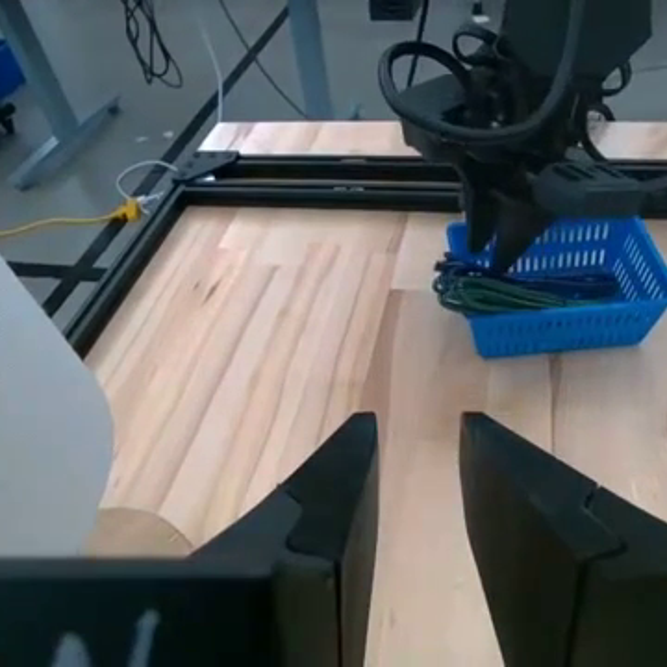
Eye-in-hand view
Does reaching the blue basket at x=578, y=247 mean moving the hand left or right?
right

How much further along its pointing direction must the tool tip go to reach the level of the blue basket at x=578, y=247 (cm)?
39.2 centimetres

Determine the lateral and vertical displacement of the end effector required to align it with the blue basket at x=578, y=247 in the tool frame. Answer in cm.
16.1 centimetres to the right, then 4.2 centimetres down

